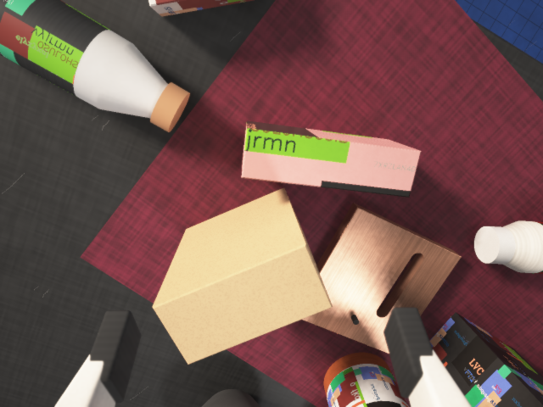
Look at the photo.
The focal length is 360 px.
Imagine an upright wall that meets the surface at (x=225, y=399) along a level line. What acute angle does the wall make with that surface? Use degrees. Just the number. 27
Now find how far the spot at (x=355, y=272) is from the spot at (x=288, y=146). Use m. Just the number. 0.136
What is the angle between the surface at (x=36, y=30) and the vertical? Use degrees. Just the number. 81
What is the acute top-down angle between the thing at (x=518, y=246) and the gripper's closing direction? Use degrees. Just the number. 5
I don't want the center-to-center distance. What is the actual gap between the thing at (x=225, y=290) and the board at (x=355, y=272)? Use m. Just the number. 0.026
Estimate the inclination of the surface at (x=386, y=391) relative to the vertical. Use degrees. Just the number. 0
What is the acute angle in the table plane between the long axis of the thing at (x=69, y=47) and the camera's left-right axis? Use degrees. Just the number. 31
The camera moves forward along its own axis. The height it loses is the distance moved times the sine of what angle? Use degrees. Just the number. 72
